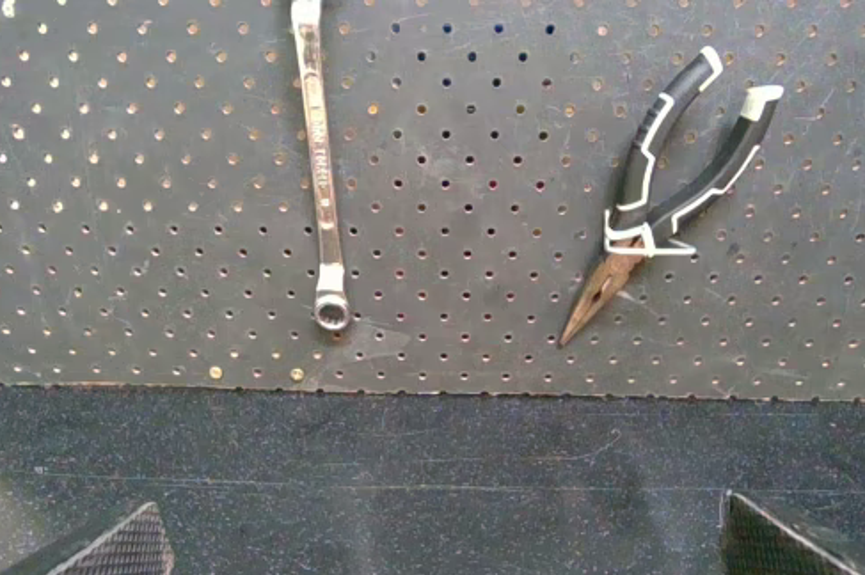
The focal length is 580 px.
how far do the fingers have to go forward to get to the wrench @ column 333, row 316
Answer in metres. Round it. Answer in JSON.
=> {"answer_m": 0.24}
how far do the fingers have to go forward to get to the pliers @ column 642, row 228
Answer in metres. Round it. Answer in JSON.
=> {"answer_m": 0.23}
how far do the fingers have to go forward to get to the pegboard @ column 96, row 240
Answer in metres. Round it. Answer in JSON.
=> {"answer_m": 0.24}
